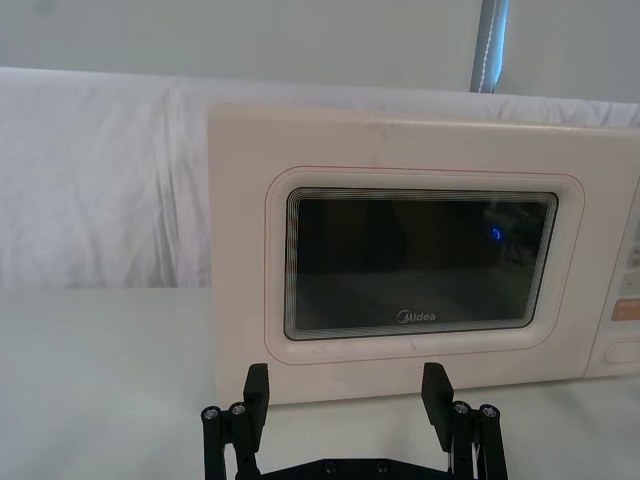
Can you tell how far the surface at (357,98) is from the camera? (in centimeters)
62.6 centimeters or so.
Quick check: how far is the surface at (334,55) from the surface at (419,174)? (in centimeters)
Approximately 64.8 centimeters.
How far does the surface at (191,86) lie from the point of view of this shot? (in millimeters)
593 millimeters.
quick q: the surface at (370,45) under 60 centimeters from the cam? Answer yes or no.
no
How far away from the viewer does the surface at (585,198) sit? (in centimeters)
I'd say 32.7 centimeters.
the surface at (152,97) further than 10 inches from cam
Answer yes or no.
yes
